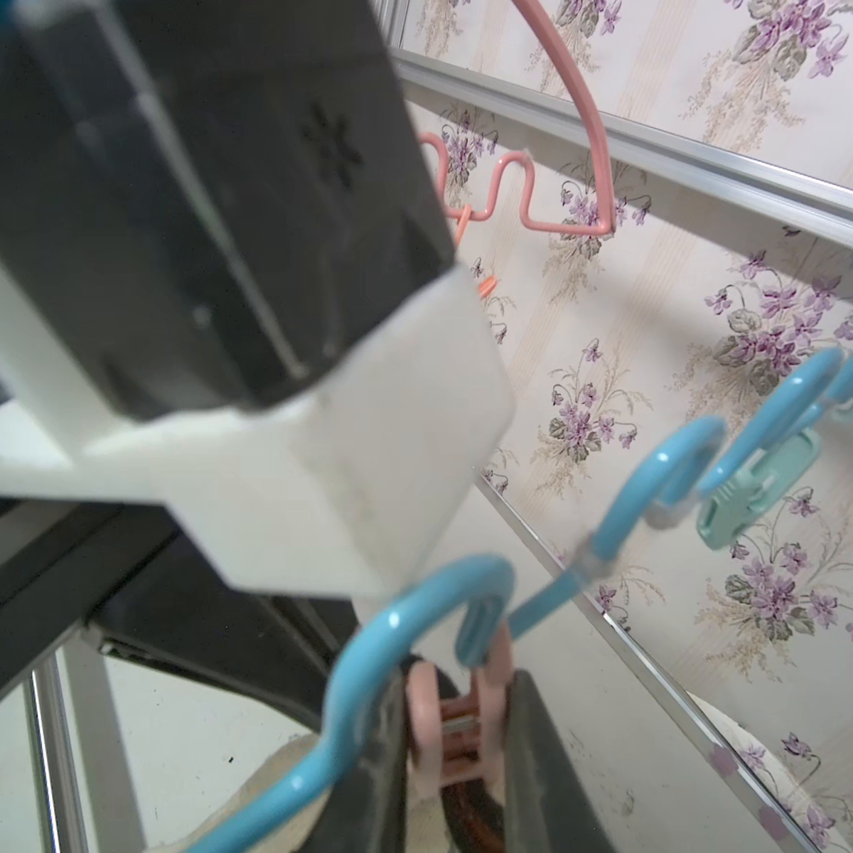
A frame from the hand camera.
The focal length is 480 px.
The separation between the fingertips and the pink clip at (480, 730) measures 0.6 inches.
